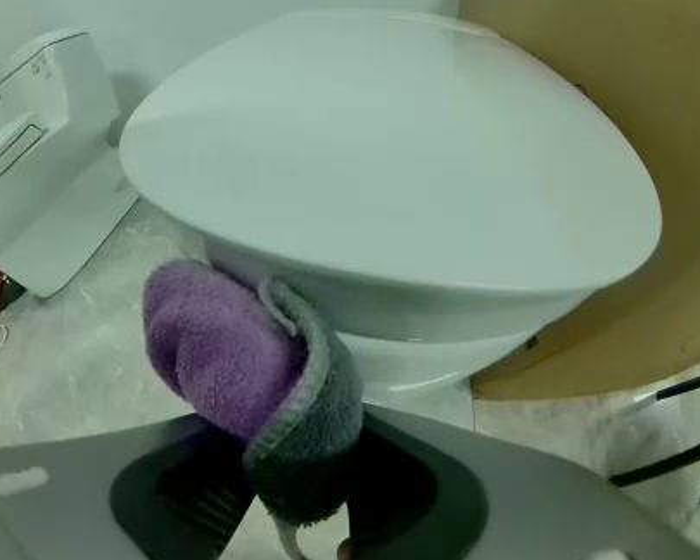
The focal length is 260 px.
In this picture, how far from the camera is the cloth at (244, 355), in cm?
approx. 6.7 centimeters
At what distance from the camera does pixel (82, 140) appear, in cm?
approx. 46.5 centimeters
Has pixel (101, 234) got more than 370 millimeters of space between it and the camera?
yes
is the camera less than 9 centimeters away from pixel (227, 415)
yes
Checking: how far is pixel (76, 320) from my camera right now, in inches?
approx. 19.0 inches
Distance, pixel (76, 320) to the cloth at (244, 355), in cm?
approx. 83.2 centimeters
